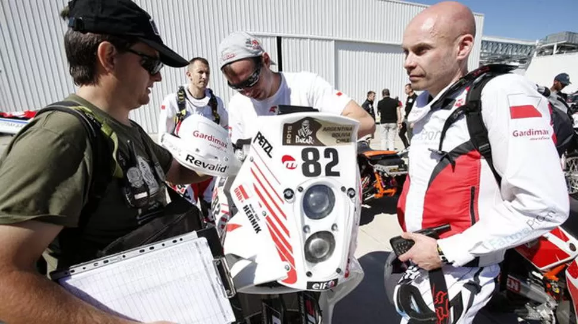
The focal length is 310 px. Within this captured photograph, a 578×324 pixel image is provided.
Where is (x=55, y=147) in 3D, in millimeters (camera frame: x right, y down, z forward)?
(-707, -44, 929)

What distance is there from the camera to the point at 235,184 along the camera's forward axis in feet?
4.55

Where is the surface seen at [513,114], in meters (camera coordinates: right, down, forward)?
(0.91, -0.19, 1.24)

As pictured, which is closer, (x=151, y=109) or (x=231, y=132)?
(x=231, y=132)

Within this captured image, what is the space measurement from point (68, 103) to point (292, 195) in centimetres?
88

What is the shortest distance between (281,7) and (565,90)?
2079 cm

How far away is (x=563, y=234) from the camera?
7.01 feet

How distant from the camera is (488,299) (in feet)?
5.08

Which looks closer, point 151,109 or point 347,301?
point 347,301

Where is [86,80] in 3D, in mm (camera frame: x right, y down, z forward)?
(-813, -327, 1234)

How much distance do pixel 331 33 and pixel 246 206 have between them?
15.7m

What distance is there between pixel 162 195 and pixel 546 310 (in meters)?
2.75

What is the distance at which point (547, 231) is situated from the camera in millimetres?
1291

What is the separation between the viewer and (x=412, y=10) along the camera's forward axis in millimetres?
17391

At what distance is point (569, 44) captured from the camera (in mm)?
28750

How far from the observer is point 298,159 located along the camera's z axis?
3.99 feet

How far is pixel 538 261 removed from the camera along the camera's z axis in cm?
221

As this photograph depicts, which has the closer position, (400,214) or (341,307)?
(400,214)

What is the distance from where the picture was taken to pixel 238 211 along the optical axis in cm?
143

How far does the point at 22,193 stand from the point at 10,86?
14.3m

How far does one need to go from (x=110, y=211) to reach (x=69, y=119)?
1.12 ft

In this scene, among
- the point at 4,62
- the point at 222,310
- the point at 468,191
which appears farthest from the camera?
the point at 4,62

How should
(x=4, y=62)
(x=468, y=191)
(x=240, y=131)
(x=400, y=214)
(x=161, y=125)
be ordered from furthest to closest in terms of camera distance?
1. (x=4, y=62)
2. (x=161, y=125)
3. (x=240, y=131)
4. (x=400, y=214)
5. (x=468, y=191)
